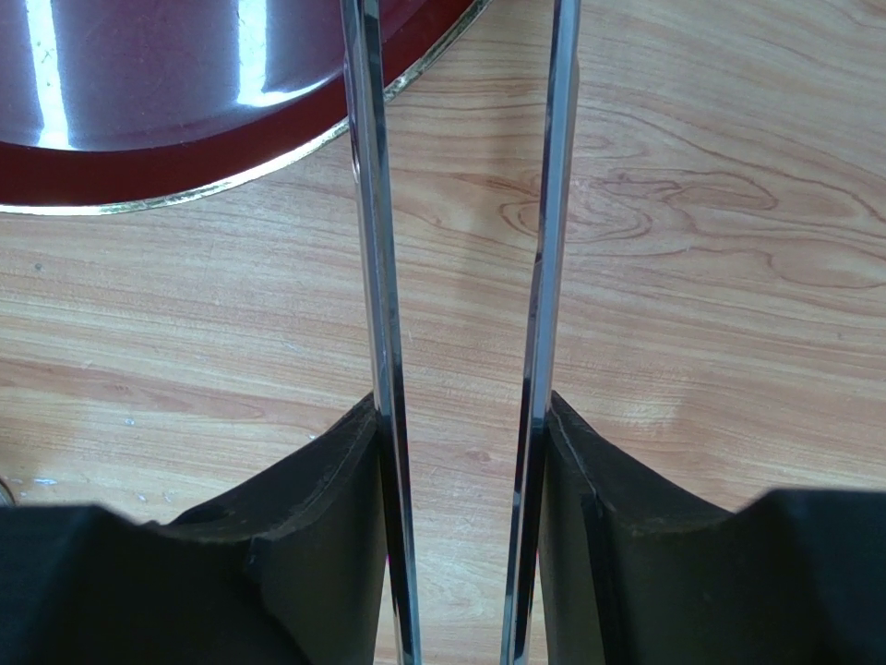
Give the lateral move that would center the gripper on the red plate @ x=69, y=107.
[a] 10.8 centimeters right
[b] 10.8 centimeters left
Answer:
b
